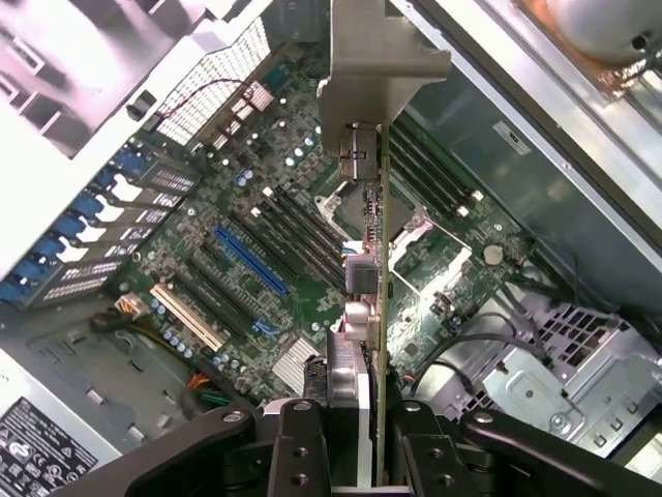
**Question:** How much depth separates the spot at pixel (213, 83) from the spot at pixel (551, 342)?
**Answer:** 7.4 cm

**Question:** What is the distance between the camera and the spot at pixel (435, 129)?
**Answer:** 37.7 cm

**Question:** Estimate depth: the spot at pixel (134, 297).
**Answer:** 39.1 cm

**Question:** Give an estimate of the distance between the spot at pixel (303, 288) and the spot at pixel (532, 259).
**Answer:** 23.3 cm

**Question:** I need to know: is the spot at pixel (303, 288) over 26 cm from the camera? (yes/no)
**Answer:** yes

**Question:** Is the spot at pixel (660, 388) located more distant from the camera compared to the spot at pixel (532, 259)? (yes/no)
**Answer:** no

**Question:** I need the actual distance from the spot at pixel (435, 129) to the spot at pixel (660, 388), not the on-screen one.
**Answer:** 27.7 cm

